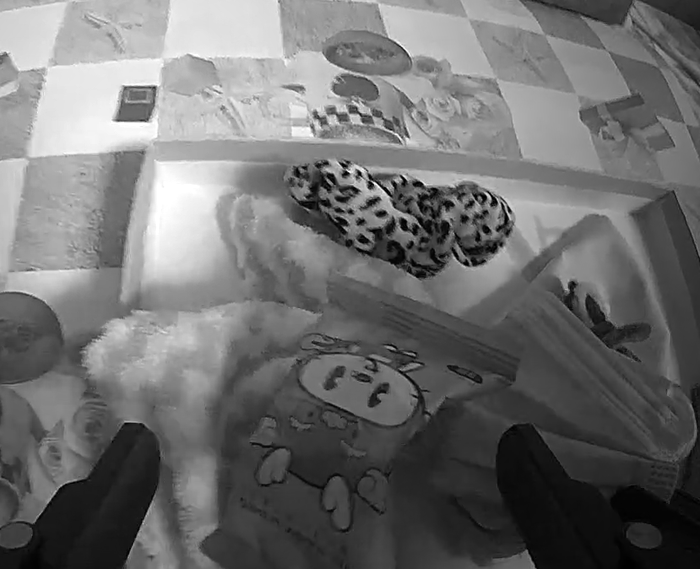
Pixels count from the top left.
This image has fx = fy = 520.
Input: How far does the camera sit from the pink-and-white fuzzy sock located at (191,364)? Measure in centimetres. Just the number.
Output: 14
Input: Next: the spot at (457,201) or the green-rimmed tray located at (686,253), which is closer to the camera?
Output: spot at (457,201)
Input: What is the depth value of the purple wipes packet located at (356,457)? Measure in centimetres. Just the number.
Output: 12
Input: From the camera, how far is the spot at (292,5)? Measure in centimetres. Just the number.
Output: 29
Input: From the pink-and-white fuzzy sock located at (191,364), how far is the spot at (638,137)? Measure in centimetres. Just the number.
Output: 34
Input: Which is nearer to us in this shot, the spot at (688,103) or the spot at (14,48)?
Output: spot at (14,48)
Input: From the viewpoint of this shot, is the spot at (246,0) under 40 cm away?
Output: yes
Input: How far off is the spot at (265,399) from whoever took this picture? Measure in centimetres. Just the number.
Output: 15
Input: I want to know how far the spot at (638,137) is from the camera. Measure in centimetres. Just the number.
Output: 33
